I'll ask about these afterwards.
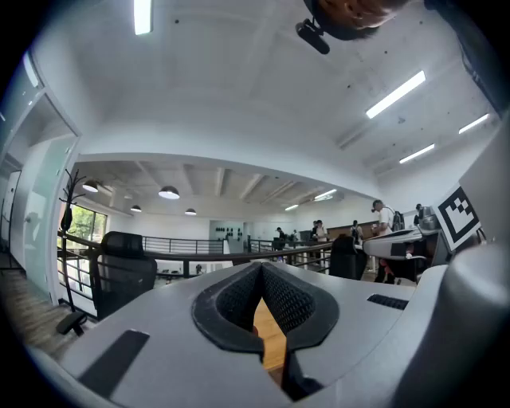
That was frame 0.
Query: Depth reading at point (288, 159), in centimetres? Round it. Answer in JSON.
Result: {"estimate_cm": 202}
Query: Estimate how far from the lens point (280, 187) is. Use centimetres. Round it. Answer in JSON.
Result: {"estimate_cm": 579}
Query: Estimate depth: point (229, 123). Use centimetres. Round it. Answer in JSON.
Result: {"estimate_cm": 180}
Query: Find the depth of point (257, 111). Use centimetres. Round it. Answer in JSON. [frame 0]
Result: {"estimate_cm": 216}
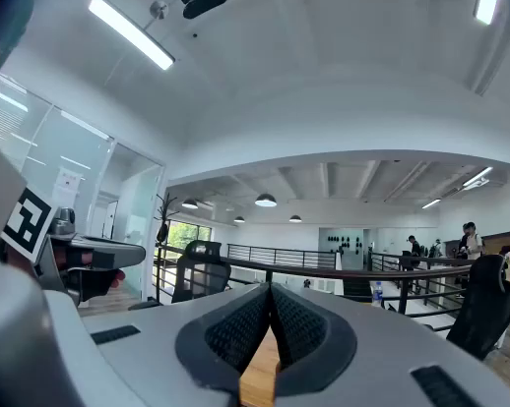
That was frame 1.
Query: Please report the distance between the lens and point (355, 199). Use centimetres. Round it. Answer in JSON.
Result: {"estimate_cm": 559}
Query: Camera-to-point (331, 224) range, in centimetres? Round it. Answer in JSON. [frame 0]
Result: {"estimate_cm": 547}
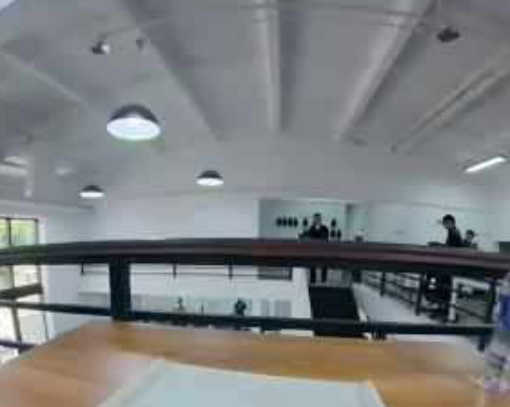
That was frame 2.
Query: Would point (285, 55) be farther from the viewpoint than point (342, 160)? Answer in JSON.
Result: {"estimate": false}
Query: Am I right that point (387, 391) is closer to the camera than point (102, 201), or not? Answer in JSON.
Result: {"estimate": true}
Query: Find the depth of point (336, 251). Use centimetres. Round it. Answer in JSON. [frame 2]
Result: {"estimate_cm": 72}
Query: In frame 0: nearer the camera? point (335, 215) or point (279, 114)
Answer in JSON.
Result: {"estimate": "point (279, 114)"}
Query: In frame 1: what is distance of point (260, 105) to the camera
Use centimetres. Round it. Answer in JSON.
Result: {"estimate_cm": 222}
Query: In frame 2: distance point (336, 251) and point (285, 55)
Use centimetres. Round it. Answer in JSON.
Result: {"estimate_cm": 418}
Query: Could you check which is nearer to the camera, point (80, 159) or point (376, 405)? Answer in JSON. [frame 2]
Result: {"estimate": "point (376, 405)"}
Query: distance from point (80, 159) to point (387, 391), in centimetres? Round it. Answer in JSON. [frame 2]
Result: {"estimate_cm": 683}
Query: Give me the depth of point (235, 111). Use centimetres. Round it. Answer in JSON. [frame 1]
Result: {"estimate_cm": 246}
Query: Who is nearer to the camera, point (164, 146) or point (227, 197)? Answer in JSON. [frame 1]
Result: {"estimate": "point (164, 146)"}
